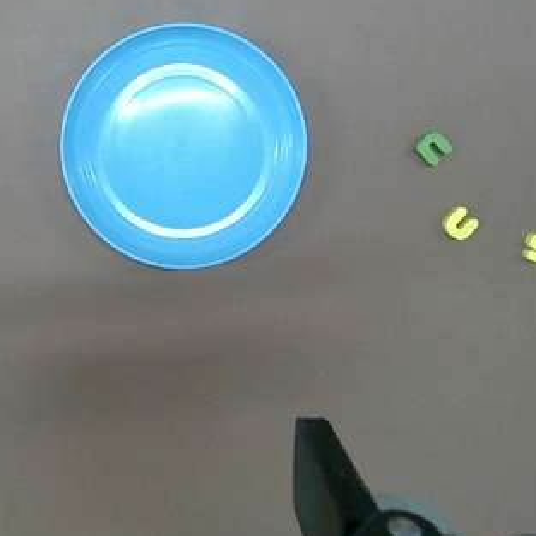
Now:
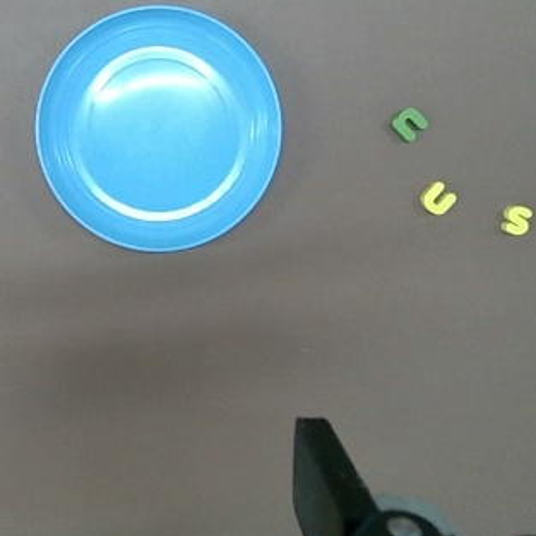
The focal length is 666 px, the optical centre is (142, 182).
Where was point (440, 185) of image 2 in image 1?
[463, 211]
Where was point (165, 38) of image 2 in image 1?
[192, 56]
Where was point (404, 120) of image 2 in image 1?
[429, 144]
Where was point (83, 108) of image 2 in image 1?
[107, 123]
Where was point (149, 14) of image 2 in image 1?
[178, 31]
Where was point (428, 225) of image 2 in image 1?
[450, 250]
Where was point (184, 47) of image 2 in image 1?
[210, 65]
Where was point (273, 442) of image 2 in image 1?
[288, 464]
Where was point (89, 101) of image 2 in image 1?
[114, 116]
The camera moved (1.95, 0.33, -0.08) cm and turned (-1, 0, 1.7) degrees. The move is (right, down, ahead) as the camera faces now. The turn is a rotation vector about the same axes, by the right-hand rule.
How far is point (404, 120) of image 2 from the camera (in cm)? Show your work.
Match in image 1: (429, 144)
Lens distortion: small
With the camera's turn undone = (429, 144) rotated by (1, 0, -1.7) degrees = (428, 124)
Parallax in x = 428 − 404 = 24 px
Pixels from centre = 428 − 142 = 286 px
Depth = (focal length × move right − pixels from centre × move ahead) ÷ parallax = (666 × 1.95 − 286 × (-0.08)) ÷ 24 = (1298.7 − (-22.88)) ÷ 24 = 1321.58 ÷ 24 = 55.1 cm
